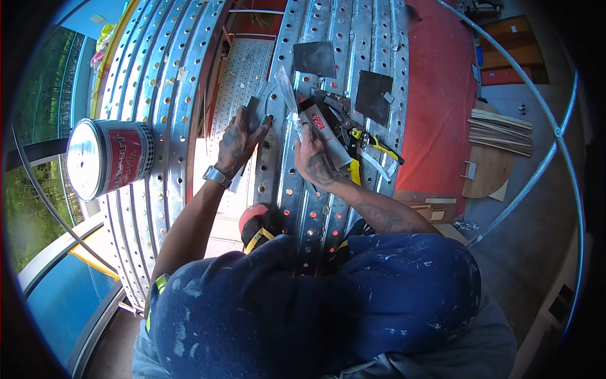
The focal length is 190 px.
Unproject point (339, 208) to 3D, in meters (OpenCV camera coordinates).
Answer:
(0.092, 0.053, 0.504)

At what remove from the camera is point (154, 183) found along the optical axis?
0.406m

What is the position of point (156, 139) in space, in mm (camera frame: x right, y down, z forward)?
(-384, -125, 385)

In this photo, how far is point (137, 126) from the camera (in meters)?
0.330

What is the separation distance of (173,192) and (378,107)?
57.6 cm

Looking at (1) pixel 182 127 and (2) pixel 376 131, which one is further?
(2) pixel 376 131

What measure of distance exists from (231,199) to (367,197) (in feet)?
5.582

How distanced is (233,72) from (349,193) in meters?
1.821

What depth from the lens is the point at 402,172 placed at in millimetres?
3521

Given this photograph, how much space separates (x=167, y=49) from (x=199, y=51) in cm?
12.1

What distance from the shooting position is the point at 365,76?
427 mm

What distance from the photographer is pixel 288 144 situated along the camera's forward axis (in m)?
0.445

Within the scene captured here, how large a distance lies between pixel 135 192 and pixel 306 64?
1.901ft

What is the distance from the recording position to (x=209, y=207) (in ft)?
1.015

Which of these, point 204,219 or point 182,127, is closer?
point 204,219

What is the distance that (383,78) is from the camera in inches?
17.16

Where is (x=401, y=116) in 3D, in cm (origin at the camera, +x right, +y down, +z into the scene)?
(27.4, -20.2, 47.0)

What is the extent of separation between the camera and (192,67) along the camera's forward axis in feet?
1.176

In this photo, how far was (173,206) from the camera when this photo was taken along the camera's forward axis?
43.0 cm

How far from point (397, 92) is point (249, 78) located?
1591mm
